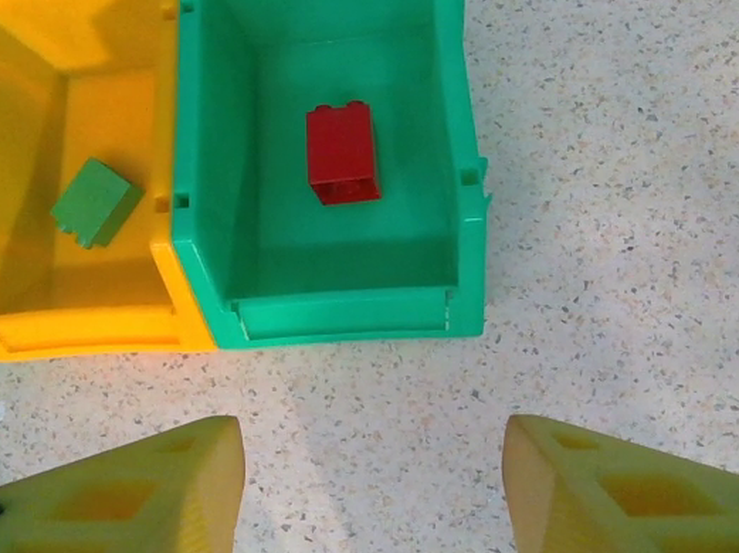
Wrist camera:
Query: Explaining to a person looking back at the camera: is the green lego at pixel [94, 202] on their left or right relative to the red lego at pixel [342, 152]?
Result: Right.
Query: In a photo editor, should I drag the red lego at pixel [342, 152] left or right to bring it horizontally closer to the green lego at pixel [94, 202]?
Result: Left.
